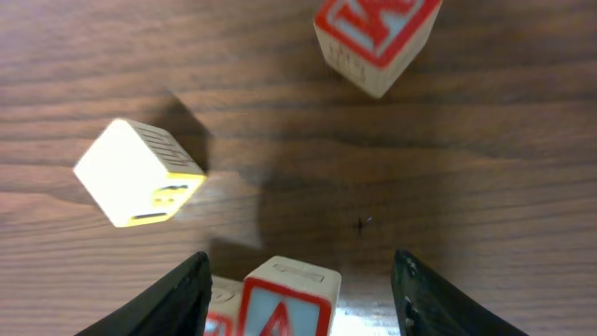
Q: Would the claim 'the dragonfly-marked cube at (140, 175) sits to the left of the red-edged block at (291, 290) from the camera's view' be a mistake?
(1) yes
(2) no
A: (2) no
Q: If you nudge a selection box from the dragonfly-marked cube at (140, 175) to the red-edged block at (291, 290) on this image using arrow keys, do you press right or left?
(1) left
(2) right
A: (2) right
